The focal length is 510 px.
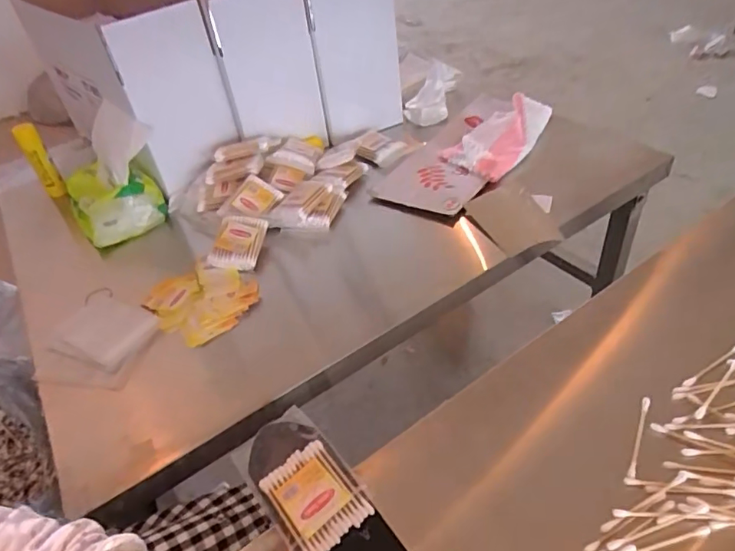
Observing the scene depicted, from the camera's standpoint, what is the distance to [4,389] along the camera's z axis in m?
0.796

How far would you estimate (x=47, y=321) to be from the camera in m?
0.585

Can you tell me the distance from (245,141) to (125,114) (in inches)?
6.12

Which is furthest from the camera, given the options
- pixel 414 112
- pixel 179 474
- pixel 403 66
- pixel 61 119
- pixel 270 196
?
pixel 61 119

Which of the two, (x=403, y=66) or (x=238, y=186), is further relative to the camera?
(x=403, y=66)

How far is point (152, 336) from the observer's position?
1.747 feet

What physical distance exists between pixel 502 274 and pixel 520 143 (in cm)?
25.5

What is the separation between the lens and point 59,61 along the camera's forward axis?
79.3 cm

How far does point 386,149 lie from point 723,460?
1.851 ft

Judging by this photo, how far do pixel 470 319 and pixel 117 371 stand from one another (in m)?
0.706

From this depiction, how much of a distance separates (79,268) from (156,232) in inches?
5.52

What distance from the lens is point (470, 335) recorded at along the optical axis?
3.450 ft

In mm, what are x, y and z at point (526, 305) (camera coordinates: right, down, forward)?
(317, 59, 1015)

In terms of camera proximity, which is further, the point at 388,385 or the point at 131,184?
the point at 388,385

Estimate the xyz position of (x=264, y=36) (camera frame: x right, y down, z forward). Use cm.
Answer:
(-14.9, -34.4, 73.5)

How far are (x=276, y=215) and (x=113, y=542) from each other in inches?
16.85

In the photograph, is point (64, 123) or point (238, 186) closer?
point (238, 186)

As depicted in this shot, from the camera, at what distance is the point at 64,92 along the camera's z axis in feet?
2.809

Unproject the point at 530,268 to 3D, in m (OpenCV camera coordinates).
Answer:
(0.316, -0.014, 0.988)

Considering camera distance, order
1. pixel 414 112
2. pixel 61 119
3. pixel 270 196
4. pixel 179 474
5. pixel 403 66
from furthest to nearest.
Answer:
pixel 61 119 → pixel 403 66 → pixel 414 112 → pixel 270 196 → pixel 179 474

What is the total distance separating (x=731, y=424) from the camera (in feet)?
1.223

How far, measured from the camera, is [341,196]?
0.683 meters

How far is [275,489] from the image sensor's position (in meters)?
0.369
